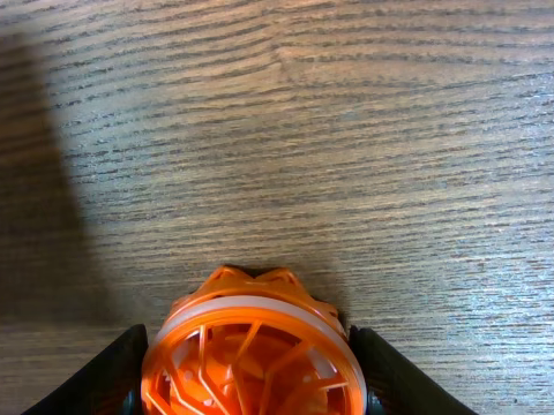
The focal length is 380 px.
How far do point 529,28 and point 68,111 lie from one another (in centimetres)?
10.9

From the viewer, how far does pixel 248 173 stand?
3.70 inches

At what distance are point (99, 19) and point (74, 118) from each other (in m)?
0.025

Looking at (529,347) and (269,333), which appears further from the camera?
(529,347)

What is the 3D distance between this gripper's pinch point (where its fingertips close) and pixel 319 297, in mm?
20

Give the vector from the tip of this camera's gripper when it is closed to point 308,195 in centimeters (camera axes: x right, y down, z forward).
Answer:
(1.3, -3.8, 0.0)

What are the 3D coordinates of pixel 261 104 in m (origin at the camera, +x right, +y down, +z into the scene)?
(-0.004, -0.025, 0.090)

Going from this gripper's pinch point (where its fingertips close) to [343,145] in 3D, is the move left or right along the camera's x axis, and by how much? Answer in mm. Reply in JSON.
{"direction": "right", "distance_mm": 21}

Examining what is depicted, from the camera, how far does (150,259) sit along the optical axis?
101 mm

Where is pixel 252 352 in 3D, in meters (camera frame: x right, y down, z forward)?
(-0.005, 0.030, 0.078)

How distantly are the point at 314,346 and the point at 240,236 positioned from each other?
1.35 inches

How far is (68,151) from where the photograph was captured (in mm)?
94

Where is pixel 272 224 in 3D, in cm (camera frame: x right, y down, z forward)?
(-0.1, 0.4, 9.7)

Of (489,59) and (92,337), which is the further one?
(92,337)

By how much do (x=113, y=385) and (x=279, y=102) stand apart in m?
0.069

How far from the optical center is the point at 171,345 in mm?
78

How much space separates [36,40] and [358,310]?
0.107 m

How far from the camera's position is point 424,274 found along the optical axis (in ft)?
0.326

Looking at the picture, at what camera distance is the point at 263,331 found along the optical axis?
0.079 m

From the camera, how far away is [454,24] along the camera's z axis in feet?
0.277

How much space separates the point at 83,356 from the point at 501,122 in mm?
130

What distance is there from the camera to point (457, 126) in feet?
0.295

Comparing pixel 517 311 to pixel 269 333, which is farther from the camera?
pixel 517 311

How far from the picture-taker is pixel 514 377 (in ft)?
0.349
